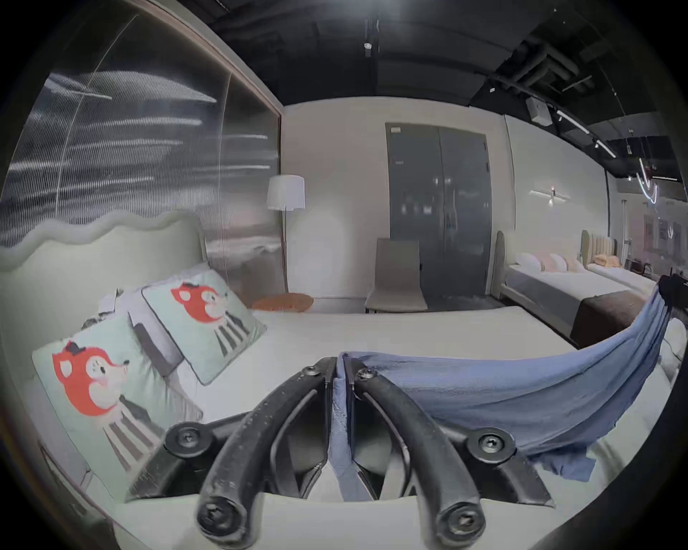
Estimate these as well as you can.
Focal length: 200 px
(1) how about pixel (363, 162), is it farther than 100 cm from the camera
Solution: yes
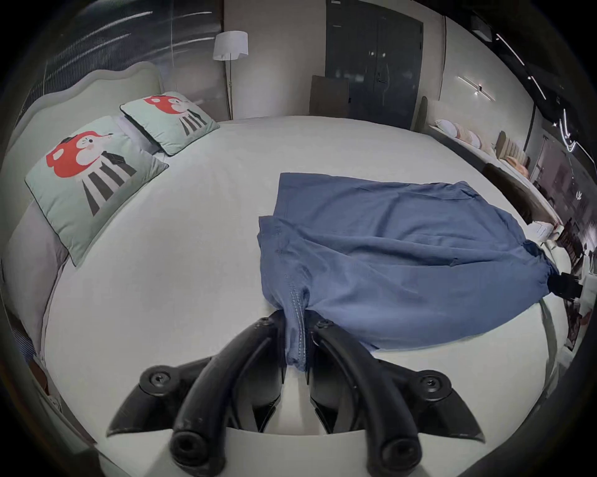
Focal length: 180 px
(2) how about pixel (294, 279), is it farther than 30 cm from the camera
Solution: no
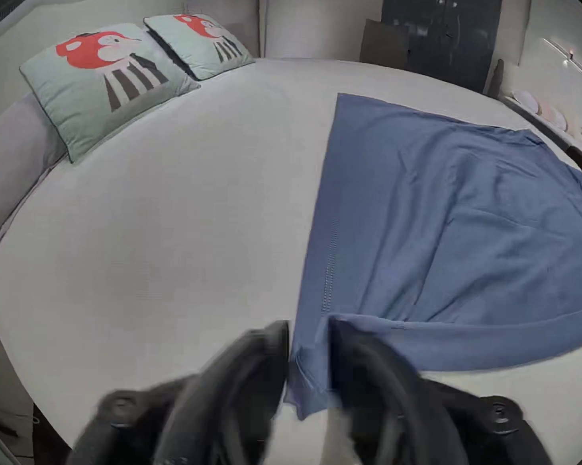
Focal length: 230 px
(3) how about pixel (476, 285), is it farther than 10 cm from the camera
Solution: yes
